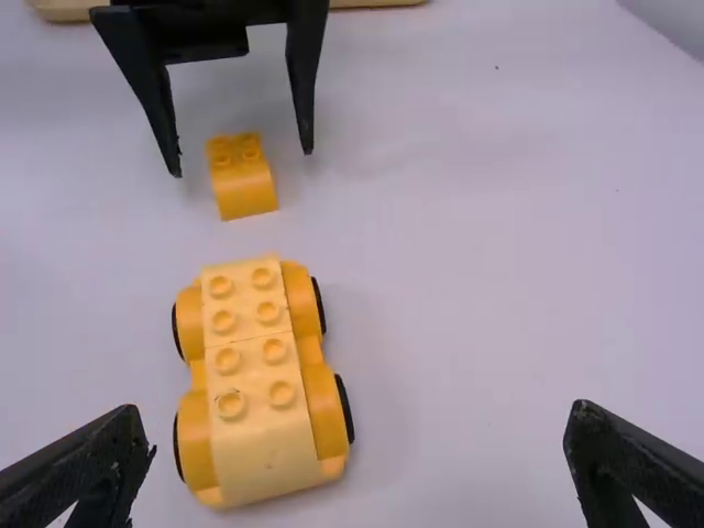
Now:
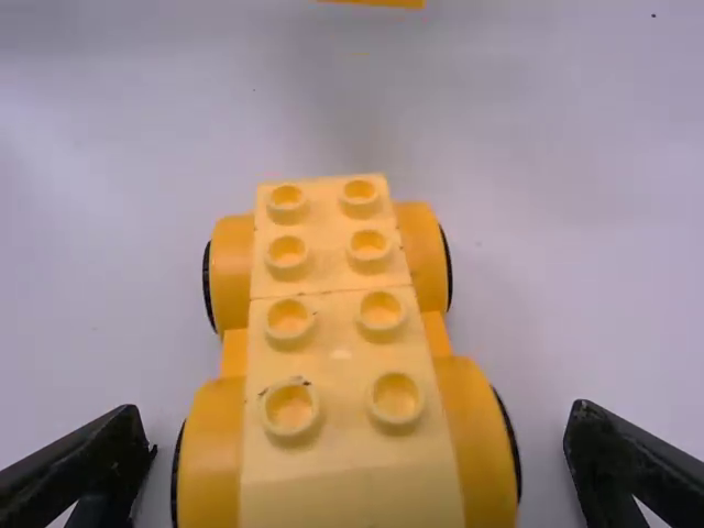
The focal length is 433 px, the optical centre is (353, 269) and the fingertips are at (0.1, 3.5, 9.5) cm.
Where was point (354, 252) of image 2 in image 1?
[259, 316]
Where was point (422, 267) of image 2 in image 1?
[302, 311]
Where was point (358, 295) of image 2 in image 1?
[262, 340]
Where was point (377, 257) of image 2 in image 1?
[272, 318]
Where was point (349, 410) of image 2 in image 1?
[259, 401]
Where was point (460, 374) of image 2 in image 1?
[321, 375]
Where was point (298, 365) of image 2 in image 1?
[233, 382]
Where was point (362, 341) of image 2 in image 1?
[264, 366]
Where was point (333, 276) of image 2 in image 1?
[249, 329]
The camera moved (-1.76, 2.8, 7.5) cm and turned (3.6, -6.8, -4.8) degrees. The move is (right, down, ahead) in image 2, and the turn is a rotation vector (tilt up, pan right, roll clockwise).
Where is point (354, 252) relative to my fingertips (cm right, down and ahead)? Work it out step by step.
Match in image 1: (259, 316)
Lens distortion: small
Without the rotation = (259, 316) rotated by (-3.6, 6.8, 4.8) degrees = (306, 337)
Disparity in y = 337 - 252 = 85 px
Pixels from centre = 337 - 269 = 68 px
Depth = (focal length * move down - pixels from centre * move ahead) / disparity = (433 * 2.8 - 68 * 7.5) / 85 = (1212.4 - 510) / 85 = 702.4 / 85 = 8.3 cm
Right of the camera = (x - centre x) * depth / focal length = (354 - 353) * 8.3 / 433 = 0.0 cm
Down from the camera = (y - centre y) * depth / focal length = (252 - 269) * 8.3 / 433 = -0.3 cm
Offset = (right, down, depth) - fingertips = (0.0, -0.3, 8.3) - (0.1, 3.5, 9.5) = (-0.1, -3.8, -1.2) cm
Between the fingers? no
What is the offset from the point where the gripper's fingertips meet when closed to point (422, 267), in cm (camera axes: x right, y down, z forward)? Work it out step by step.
Match in image 1: (302, 311)
Lens distortion: small
Without the rotation = (302, 311) rotated by (-3.6, 6.8, 4.8) degrees = (349, 336)
Disparity in x = 349 - 422 = -73 px
Pixels from centre = 349 - 353 = -4 px
Depth = (focal length * move right - pixels from centre * move ahead) / disparity = (433 * (-1.76) - (-4) * 7.5) / (-73) = (-762.08 - (-30)) / (-73) = -732.08 / (-73) = 10.0 cm
Right of the camera = (x - centre x) * depth / focal length = (422 - 353) * 10.0 / 433 = 1.6 cm
Down from the camera = (y - centre y) * depth / focal length = (267 - 269) * 10.0 / 433 = 0.0 cm
Offset = (right, down, depth) - fingertips = (1.6, 0.0, 10.0) - (0.1, 3.5, 9.5) = (1.5, -3.5, 0.5) cm
Between the fingers? no
